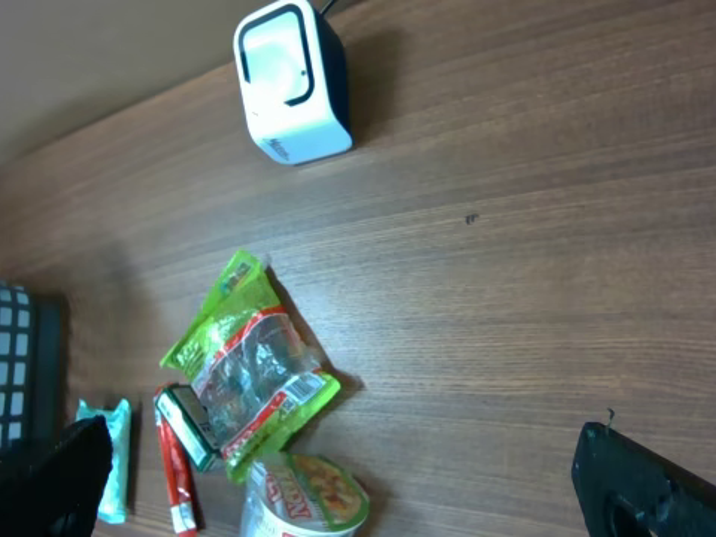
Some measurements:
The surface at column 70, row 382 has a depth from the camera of 610 millimetres.
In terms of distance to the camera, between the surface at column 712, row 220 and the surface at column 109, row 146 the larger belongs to the surface at column 109, row 146.
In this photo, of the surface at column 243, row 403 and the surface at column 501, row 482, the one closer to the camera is the surface at column 501, row 482.
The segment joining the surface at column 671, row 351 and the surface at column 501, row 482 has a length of 144 millimetres.
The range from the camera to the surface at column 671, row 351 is 313 millimetres.
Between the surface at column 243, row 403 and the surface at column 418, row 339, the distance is 166 millimetres.
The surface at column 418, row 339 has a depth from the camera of 396 millimetres.
